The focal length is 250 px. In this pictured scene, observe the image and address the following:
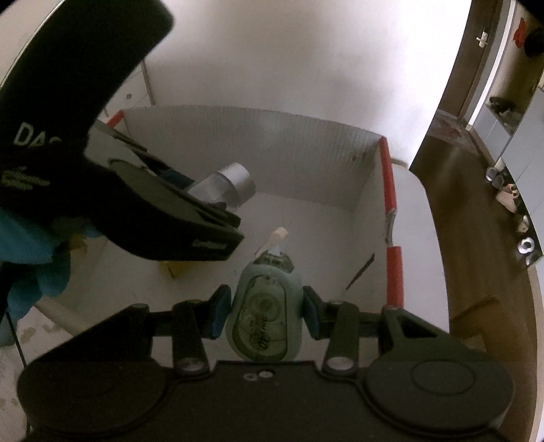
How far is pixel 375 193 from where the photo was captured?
20.7 centimetres

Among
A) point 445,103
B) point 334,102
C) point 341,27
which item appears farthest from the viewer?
point 445,103

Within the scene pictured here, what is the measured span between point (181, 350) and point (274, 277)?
60 millimetres

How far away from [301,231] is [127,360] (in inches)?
9.37

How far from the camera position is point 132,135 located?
0.264 metres

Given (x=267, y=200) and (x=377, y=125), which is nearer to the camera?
(x=267, y=200)

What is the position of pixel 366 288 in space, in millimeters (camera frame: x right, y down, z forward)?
(77, 43, 180)

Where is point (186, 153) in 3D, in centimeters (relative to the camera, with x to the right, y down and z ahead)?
(-9.3, -9.1, 27.7)

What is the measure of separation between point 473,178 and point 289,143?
2124mm

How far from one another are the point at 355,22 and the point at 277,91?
17.58 inches

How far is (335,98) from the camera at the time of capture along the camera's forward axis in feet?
3.002

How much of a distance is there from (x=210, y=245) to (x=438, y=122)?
106.51 inches

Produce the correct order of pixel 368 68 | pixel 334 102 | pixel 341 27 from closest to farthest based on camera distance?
pixel 341 27
pixel 368 68
pixel 334 102

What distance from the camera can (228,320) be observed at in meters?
0.115

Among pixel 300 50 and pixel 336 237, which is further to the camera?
pixel 300 50

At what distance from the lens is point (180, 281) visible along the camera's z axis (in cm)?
24.0

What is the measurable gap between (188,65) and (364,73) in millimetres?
739

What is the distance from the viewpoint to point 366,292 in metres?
0.178

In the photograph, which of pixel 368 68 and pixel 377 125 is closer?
pixel 368 68

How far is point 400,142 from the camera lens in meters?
0.988

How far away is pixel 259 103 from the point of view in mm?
1020

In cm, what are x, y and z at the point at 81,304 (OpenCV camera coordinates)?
(-20.2, 8.0, 21.5)

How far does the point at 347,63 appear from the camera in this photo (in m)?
0.771
